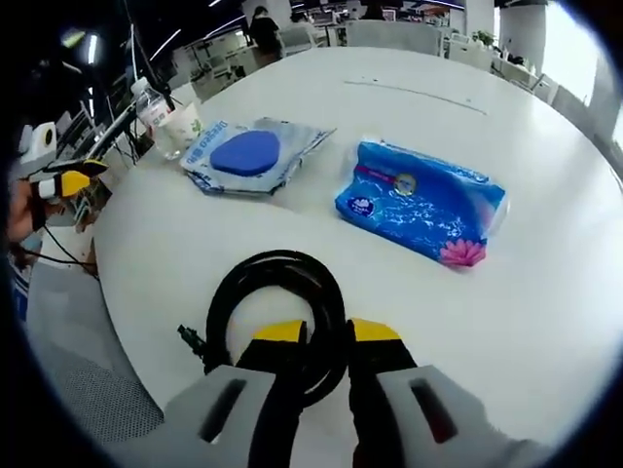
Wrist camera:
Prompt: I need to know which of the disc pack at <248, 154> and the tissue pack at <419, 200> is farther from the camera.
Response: the disc pack

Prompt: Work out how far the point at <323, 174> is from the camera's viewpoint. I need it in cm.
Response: 20.2 centimetres

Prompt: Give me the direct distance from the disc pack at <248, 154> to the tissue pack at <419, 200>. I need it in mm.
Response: 193 millimetres

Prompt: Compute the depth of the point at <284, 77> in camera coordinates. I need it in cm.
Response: 45.6 centimetres

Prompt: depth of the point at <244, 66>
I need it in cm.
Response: 300.9 centimetres

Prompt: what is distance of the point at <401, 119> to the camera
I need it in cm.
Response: 24.6 centimetres

